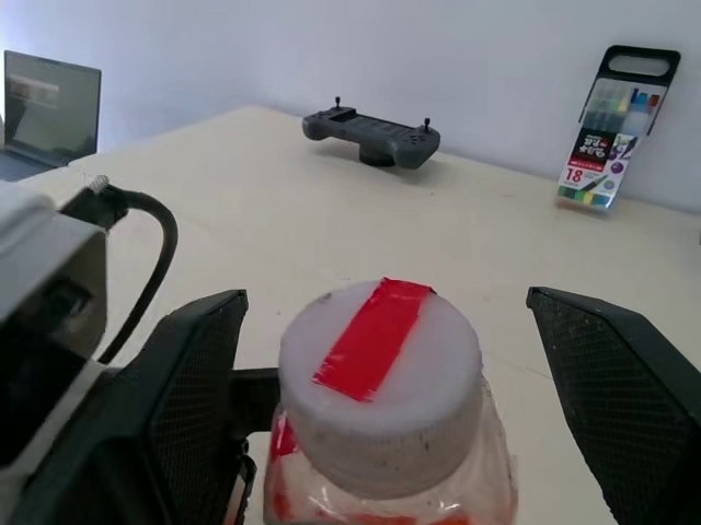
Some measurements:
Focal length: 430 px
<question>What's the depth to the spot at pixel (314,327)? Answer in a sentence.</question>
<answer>I'd say 0.082 m.</answer>
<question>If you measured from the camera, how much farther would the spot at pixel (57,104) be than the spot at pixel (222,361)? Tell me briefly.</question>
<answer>Around 0.854 m, I think.</answer>
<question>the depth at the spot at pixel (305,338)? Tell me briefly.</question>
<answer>Estimated at 0.079 m.</answer>
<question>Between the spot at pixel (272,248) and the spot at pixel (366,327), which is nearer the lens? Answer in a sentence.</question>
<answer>That's the spot at pixel (366,327).</answer>
